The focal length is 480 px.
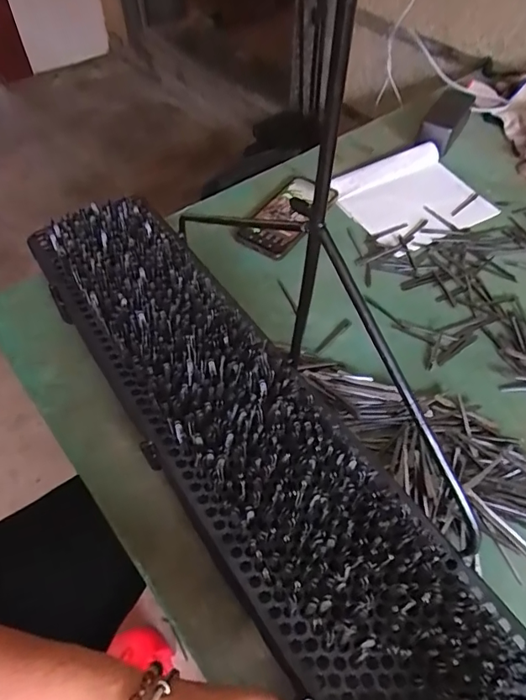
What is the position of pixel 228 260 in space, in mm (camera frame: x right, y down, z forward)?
(-46, -120, 640)

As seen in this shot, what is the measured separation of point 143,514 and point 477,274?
49.5 cm

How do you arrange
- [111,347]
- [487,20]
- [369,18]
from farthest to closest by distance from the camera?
[369,18] → [487,20] → [111,347]

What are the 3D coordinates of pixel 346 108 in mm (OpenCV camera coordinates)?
(238, -686, 1356)

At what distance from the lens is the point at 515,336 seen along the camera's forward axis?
21.86 inches

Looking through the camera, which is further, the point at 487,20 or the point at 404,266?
the point at 487,20

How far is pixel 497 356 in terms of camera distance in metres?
0.535

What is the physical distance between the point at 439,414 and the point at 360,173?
1.365 feet

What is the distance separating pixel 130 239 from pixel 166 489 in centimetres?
26.5

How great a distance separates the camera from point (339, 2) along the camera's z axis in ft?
3.508

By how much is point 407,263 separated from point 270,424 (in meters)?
0.353

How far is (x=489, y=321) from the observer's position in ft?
1.868

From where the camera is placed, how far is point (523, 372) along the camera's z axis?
1.713ft

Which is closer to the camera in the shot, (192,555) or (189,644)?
(189,644)

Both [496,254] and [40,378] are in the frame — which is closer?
[40,378]

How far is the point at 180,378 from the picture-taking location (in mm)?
411

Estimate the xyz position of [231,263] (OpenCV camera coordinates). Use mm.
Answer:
(-42, -114, 634)

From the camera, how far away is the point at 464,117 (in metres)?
0.818

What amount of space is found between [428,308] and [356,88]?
98.2 cm

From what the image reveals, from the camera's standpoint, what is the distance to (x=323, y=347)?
54.0 cm

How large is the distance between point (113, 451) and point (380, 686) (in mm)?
296

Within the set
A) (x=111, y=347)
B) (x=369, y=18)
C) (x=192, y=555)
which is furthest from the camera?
(x=369, y=18)

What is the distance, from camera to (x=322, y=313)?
579mm
